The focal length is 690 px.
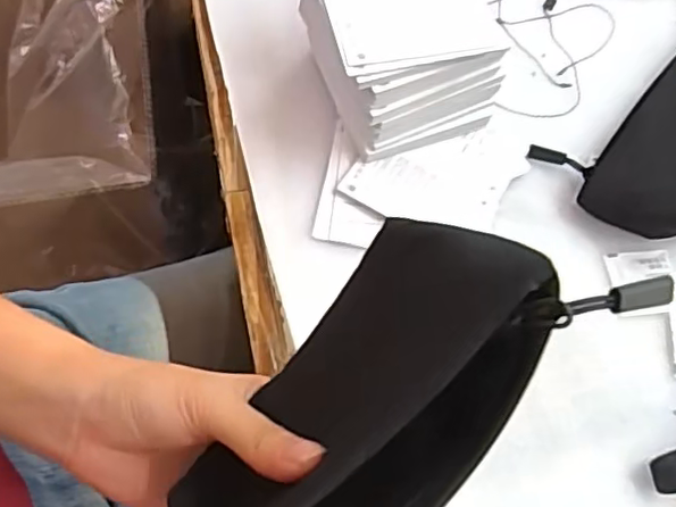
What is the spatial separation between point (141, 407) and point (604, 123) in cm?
36.8

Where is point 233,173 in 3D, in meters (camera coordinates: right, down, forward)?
(-0.071, -0.054, 0.459)

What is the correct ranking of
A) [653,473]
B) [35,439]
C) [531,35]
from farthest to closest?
[531,35] > [653,473] > [35,439]

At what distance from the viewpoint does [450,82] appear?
1.381 ft

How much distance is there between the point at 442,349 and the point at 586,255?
0.260m

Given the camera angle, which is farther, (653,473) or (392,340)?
(653,473)

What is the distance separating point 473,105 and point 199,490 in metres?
0.302

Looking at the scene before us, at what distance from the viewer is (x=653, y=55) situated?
509 mm

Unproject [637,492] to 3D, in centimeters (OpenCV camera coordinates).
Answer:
(16.5, 13.3, 40.1)

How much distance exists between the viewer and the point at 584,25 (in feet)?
1.699

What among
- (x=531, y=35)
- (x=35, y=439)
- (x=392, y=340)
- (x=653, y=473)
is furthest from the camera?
(x=531, y=35)

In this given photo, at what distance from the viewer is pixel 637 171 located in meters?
0.449

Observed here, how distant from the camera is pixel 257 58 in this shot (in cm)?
48.1

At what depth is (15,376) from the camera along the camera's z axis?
0.291 m

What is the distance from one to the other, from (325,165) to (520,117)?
14.2 centimetres

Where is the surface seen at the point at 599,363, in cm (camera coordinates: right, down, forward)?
(15.2, 6.4, 41.9)

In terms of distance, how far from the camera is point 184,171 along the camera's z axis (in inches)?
26.04

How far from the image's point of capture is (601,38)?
0.515 m

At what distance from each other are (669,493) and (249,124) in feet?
1.097

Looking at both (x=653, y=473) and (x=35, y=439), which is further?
(x=653, y=473)

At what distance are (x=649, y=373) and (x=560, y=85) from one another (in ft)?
0.672

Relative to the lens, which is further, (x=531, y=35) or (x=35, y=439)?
(x=531, y=35)

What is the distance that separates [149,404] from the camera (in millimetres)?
271
